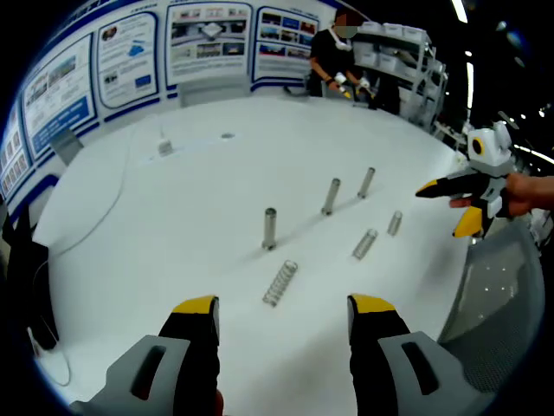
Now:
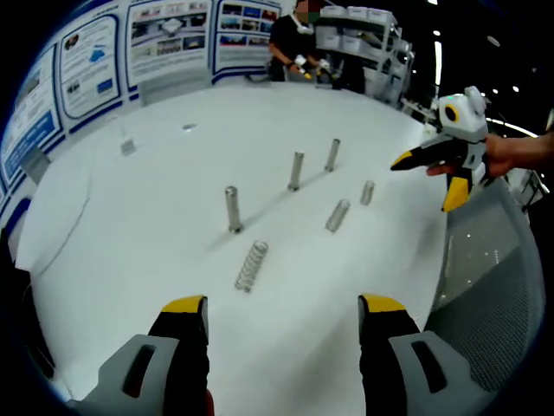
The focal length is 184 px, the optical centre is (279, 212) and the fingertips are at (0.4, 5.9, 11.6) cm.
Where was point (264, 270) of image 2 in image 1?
[292, 287]
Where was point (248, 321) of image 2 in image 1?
[270, 333]
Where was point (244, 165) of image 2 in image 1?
[281, 184]
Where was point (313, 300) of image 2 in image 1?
[332, 320]
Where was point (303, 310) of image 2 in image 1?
[321, 328]
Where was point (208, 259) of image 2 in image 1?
[239, 271]
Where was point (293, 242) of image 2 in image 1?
[321, 265]
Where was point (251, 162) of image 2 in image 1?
[288, 181]
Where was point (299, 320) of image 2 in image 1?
[317, 336]
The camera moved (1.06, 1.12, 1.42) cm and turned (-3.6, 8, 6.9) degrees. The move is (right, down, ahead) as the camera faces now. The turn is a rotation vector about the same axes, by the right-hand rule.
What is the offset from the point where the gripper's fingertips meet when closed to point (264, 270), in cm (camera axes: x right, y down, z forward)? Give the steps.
Match in image 1: (292, 287)
Lens distortion: too large to triangulate
Depth by eye ≈ 17.4 cm
Right of the camera ≈ -1.5 cm
Down from the camera ≈ 5.7 cm
Offset = (right, down, depth) − fingertips = (-1.5, 5.7, 17.4) − (0.4, 5.9, 11.6) = (-1.9, -0.2, 5.8) cm
Between the fingers? no
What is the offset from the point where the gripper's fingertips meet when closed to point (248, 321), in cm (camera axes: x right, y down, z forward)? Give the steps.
Match in image 1: (270, 333)
Lens distortion: too large to triangulate
Depth by eye ≈ 13.8 cm
Right of the camera ≈ -2.7 cm
Down from the camera ≈ 9.5 cm
Offset = (right, down, depth) − fingertips = (-2.7, 9.5, 13.8) − (0.4, 5.9, 11.6) = (-3.1, 3.6, 2.2) cm
Between the fingers? no
